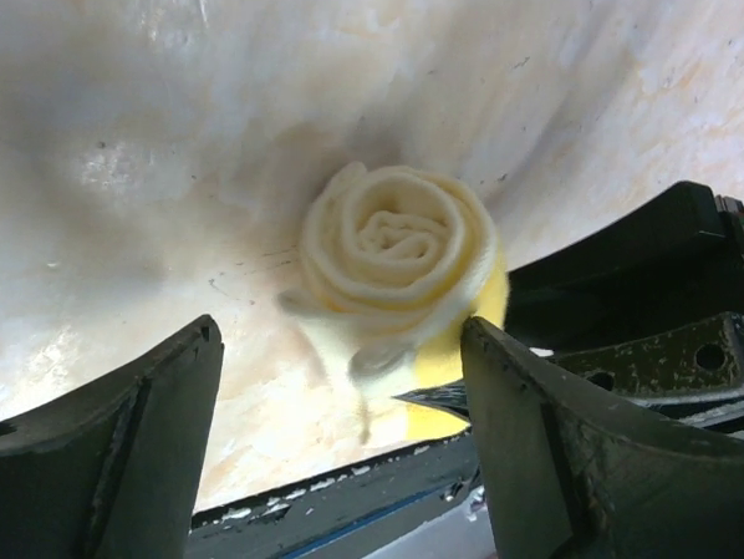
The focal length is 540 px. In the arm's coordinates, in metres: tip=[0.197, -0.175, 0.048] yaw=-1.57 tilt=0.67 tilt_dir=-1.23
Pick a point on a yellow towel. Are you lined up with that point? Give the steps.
Yellow towel: pixel (402, 254)
Where the gripper would land, going straight down: (333, 323)
Error right in the image ~ 0.023 m
Error up in the image ~ 0.016 m
Image right, in the arm's axes = (cos(yaw), sin(yaw)) = (cos(-1.57), sin(-1.57)) = (0.001, -1.000)
Image up, in the arm's axes = (-sin(yaw), cos(yaw)) = (1.000, 0.001)
Move = error right * image right + error up * image up = 0.023 * (0.001, -1.000) + 0.016 * (1.000, 0.001) = (0.016, -0.023) m
Goal = tip + move = (0.197, -0.175) + (0.016, -0.023) = (0.213, -0.198) m
Distance to move = sqrt(0.016**2 + (-0.023)**2) = 0.028 m
Lined up (within 0.02 m)? 0.028 >= 0.02, so no
